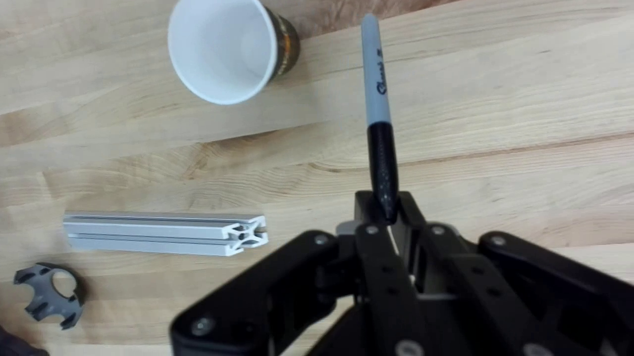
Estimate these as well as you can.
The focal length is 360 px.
Input: Find the real distance, not the image one, between the pen seen at (376, 84) and the brown coffee cup seen at (287, 42).
Output: ~0.151 meters
Input: Could you figure out which of the dark curved bracket seen at (52, 295) and the point at (109, 130) is farther away?
Output: That's the dark curved bracket seen at (52, 295).
Input: closer to camera: the pen seen at (376, 84) or the aluminium profile seen at (163, 233)?
Output: Going with the pen.
Input: farther from camera: the point at (310, 192) or the brown coffee cup seen at (287, 42)?
Output: That would be the point at (310, 192).
Input: How much more depth does the point at (201, 280) have than the point at (140, 42)?
Output: The point at (201, 280) is farther by 0.095 meters.
Input: How far is the point at (4, 220) from where the picture was taken?
Output: I'd estimate 0.555 meters.
Input: For this image, determine the depth of the point at (492, 183).
Output: Close to 0.367 meters.
Input: what is distance of the point at (331, 44) to the camera
Output: Somewhere near 0.359 meters.
